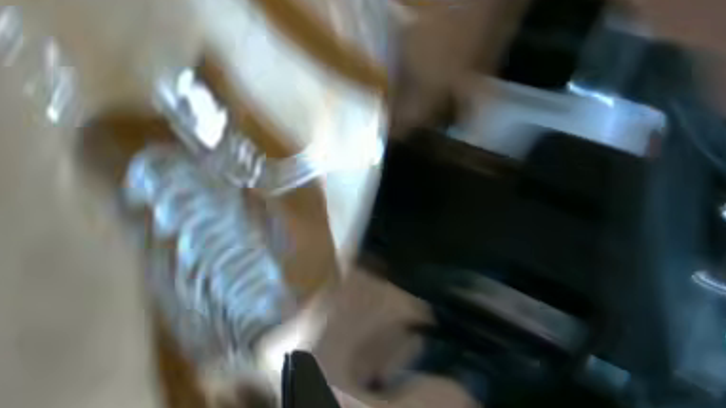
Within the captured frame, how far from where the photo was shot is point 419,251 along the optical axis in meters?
0.210

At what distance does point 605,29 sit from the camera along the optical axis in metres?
0.226

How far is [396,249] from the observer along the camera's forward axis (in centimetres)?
21.0

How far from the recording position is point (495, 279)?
0.207 metres

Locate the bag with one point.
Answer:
[38, 147]
